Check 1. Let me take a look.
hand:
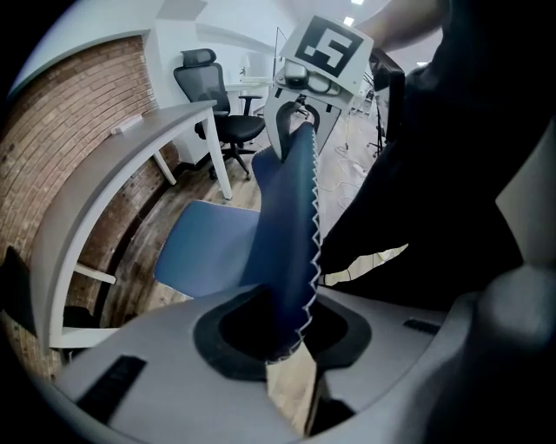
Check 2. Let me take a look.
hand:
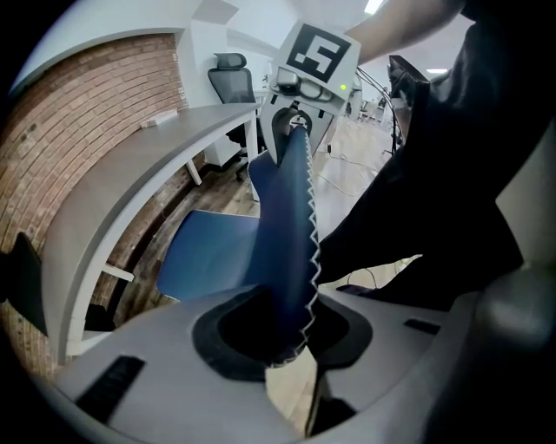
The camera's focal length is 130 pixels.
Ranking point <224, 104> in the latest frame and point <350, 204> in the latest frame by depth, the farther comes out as point <350, 204> in the latest frame.
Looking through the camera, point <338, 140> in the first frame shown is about 1829 millimetres away.
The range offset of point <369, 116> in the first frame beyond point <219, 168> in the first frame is 2709 millimetres.
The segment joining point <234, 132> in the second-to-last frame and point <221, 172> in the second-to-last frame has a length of 315 millimetres.
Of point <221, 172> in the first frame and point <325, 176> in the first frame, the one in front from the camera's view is point <221, 172> in the first frame.
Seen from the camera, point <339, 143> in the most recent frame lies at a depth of 1876 millimetres.
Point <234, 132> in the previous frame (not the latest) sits 820 millimetres from the camera.
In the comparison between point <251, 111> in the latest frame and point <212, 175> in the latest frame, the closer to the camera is point <251, 111> in the latest frame.
